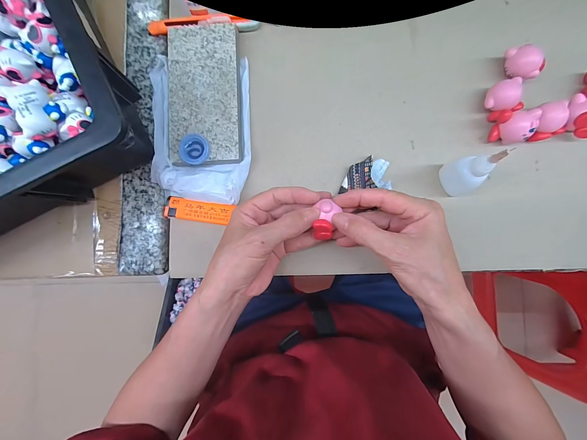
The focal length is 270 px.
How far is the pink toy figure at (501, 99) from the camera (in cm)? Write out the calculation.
Opposite edges: (499, 81), (499, 121)
Real size ≈ 3.9 cm
Size in the image = 121 - 81 = 40 px
Distance from the camera = focal length × real size / size in the image = 270 × 3.9 / 40 = 26.3 cm
